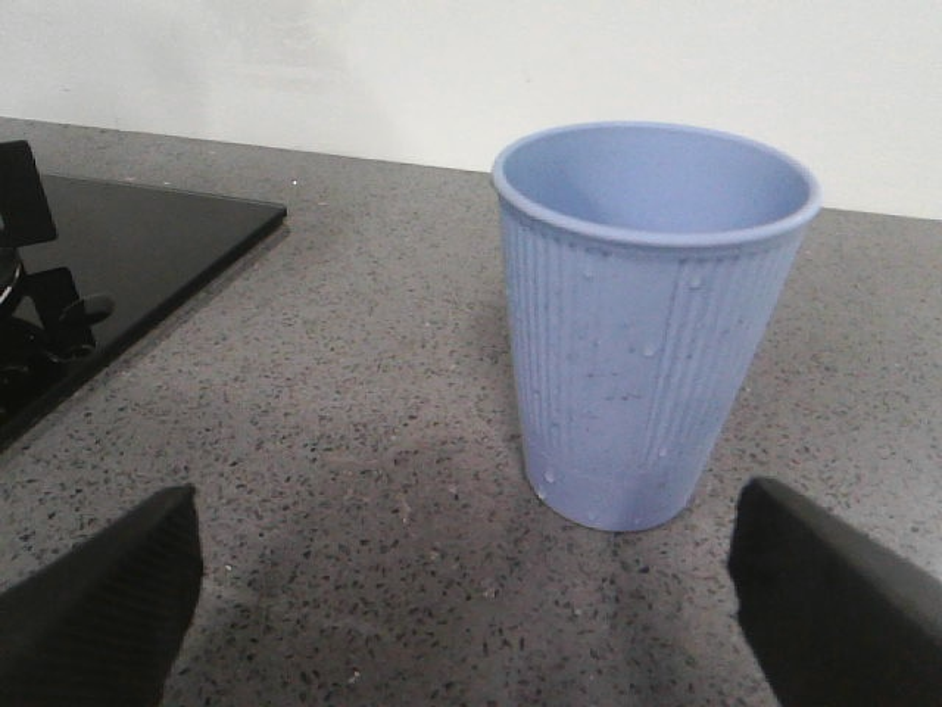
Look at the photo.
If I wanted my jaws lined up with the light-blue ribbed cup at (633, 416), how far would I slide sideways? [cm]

right: 3.9 centimeters

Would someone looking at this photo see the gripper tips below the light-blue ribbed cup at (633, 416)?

yes

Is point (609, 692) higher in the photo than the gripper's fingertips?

no

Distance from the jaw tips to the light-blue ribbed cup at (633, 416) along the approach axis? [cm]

6.2 centimeters

